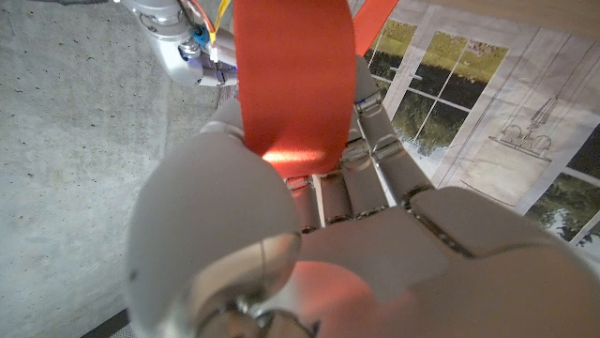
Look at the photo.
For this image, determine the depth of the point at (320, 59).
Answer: Around 7.5 centimeters.
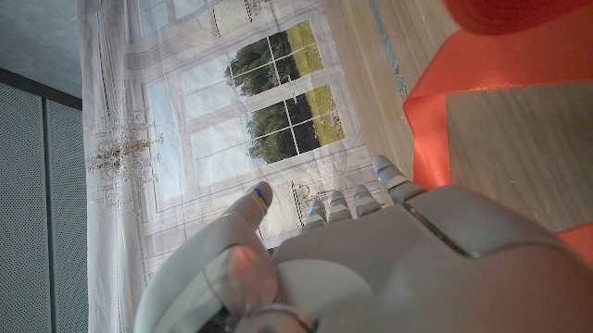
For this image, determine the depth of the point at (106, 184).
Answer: Around 62.6 centimeters.
